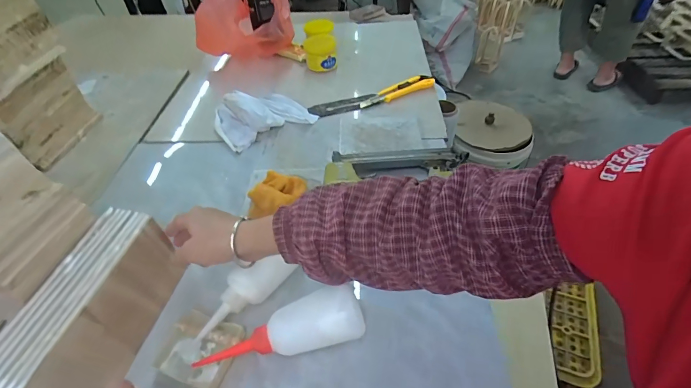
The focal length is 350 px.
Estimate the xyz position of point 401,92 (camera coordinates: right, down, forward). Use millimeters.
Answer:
(121, -221, 749)

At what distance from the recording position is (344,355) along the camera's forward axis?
0.390 metres

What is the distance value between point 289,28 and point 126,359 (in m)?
0.774

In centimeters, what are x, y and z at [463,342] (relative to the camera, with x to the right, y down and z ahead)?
(13.1, 16.5, 38.5)

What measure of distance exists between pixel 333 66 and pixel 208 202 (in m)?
0.470

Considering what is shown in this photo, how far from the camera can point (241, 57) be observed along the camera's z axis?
921 millimetres

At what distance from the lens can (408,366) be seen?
0.376m

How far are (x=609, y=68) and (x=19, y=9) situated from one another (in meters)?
2.572

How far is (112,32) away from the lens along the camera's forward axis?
4.954 feet

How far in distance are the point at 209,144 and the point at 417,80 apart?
455 mm

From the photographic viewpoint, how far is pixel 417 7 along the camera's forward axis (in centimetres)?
208.2

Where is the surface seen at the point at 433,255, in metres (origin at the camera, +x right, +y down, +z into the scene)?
(0.073, 0.051, 0.287)

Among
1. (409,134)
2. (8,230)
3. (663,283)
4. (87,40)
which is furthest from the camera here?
(87,40)

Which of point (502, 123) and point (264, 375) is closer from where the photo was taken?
point (264, 375)

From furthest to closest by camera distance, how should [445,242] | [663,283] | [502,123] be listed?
1. [502,123]
2. [445,242]
3. [663,283]

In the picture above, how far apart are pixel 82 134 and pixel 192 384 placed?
591mm

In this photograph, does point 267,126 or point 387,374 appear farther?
point 267,126

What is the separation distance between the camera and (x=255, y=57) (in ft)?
2.999

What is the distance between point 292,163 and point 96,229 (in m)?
0.299

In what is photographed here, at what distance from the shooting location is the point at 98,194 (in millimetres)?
586

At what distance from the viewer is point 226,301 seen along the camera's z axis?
394mm

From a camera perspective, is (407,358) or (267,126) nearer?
(407,358)

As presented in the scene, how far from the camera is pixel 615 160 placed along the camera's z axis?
8.69 inches
